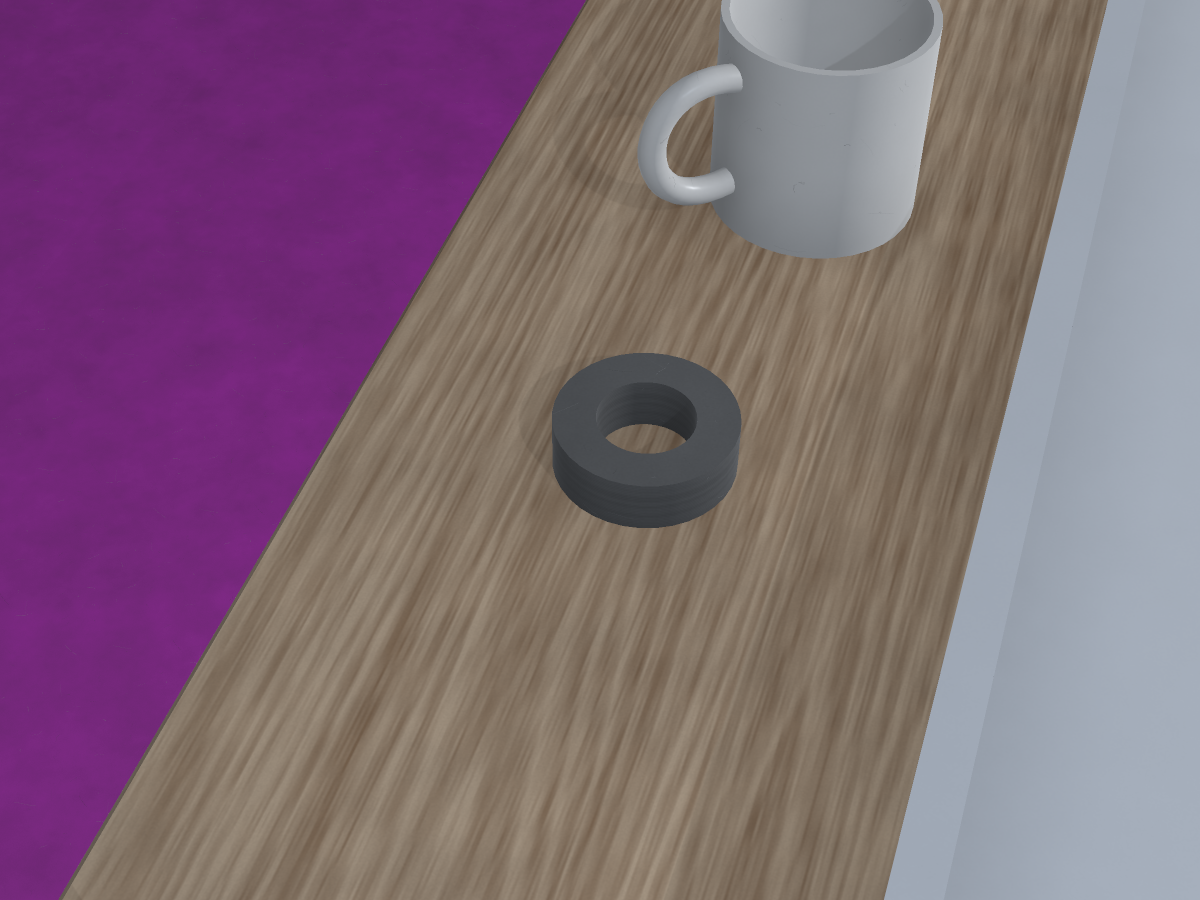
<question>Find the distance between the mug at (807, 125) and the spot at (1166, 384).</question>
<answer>~5.8in</answer>
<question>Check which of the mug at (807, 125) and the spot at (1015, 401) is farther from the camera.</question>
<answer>the mug at (807, 125)</answer>
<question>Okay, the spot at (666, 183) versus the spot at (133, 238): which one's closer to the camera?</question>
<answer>the spot at (666, 183)</answer>
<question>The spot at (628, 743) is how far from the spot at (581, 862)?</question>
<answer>~1.6in</answer>
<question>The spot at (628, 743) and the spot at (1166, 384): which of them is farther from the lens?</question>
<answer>the spot at (1166, 384)</answer>
